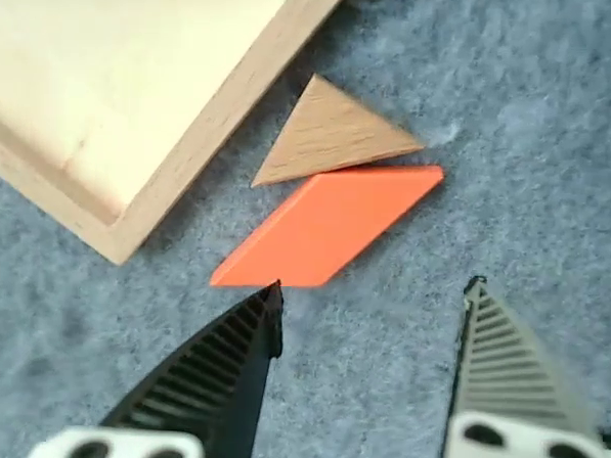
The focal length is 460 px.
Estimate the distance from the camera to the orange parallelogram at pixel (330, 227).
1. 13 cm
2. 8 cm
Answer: 1. 13 cm
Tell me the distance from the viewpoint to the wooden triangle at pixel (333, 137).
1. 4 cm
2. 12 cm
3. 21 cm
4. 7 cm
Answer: 2. 12 cm
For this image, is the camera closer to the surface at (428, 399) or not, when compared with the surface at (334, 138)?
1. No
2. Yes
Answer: 1. No
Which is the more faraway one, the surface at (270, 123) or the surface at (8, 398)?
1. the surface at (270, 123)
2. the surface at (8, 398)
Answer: 2. the surface at (8, 398)
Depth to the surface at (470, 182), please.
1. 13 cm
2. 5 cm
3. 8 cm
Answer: 1. 13 cm
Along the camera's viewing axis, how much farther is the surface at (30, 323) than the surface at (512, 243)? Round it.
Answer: 2 cm
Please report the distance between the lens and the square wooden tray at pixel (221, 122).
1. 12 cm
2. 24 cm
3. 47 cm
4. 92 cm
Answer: 1. 12 cm
